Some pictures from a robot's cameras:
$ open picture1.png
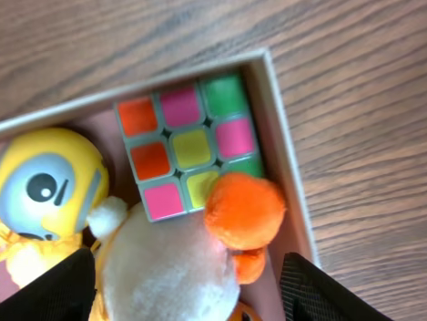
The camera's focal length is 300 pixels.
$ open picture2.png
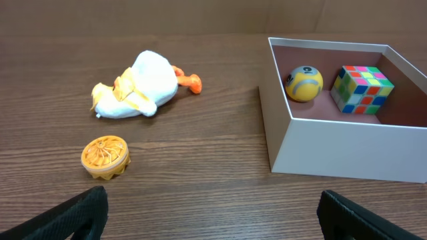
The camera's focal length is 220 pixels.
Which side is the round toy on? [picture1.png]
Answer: Left.
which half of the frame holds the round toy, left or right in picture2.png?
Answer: Right.
